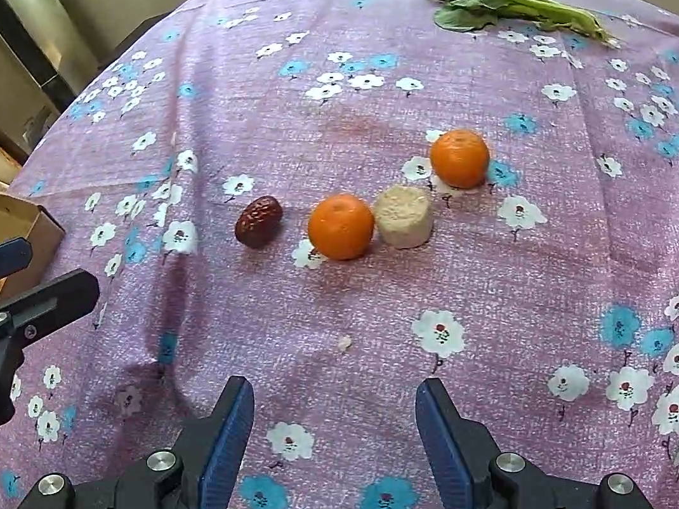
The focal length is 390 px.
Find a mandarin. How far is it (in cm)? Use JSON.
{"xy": [339, 228], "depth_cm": 19.0}
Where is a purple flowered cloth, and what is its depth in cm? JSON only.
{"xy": [632, 303], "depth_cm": 16.1}
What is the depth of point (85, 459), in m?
0.19
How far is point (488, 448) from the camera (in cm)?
8.0
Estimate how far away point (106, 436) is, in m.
0.19
